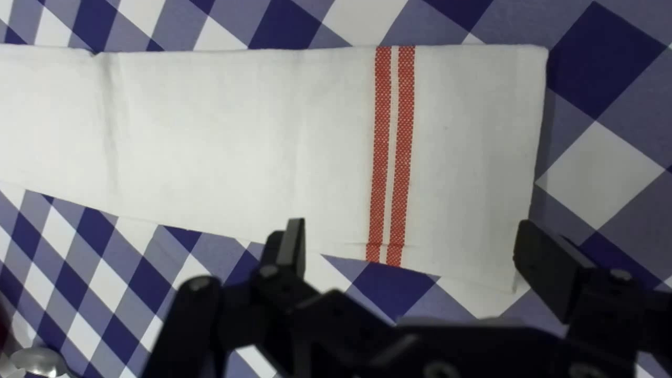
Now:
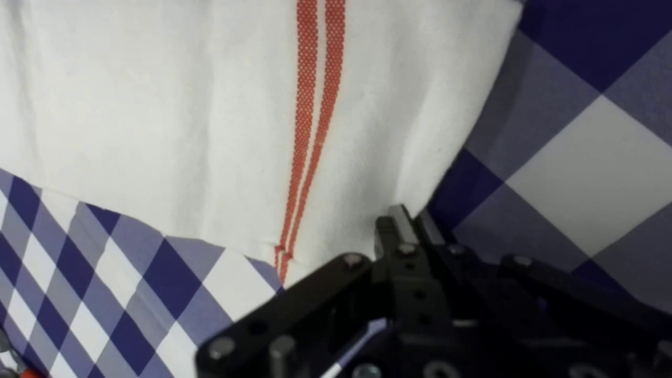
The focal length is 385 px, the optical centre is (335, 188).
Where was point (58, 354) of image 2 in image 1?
[124, 368]
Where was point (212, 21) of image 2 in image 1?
[301, 76]
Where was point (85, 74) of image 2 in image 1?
[175, 118]
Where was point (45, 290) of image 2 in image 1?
[114, 309]
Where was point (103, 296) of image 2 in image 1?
hidden
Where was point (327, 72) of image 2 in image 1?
[400, 112]
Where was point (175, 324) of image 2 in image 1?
hidden
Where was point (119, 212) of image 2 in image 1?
[201, 231]
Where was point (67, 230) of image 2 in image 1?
[143, 252]
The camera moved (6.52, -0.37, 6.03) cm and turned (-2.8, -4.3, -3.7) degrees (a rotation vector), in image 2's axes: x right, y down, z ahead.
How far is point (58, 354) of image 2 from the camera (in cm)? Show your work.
Same point in image 1: (124, 368)
Lens distortion: small
Without the rotation = (124, 368) rotated by (2.8, 4.3, 3.7) degrees = (154, 327)
Shift in x = 154 - 58 = 96 px
Pixels from centre = 154 - 335 = -181 px
Depth = (focal length * move right - pixels from centre * move ahead) / shift = (385 * 6.52 - (-181) * 6.03) / 96 = (2510.2 - (-1091.43)) / 96 = 3601.63 / 96 = 37.5 cm
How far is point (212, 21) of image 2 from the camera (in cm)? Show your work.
Same point in image 1: (301, 76)
Lens distortion: small
Without the rotation = (301, 76) rotated by (2.8, 4.3, 3.7) degrees = (338, 55)
Shift in x = 338 - 212 = 126 px
Pixels from centre = 338 - 335 = 3 px
Depth = (focal length * move right - pixels from centre * move ahead) / shift = (385 * 6.52 - 3 * 6.03) / 126 = (2510.2 - 18.09) / 126 = 2492.11 / 126 = 19.8 cm
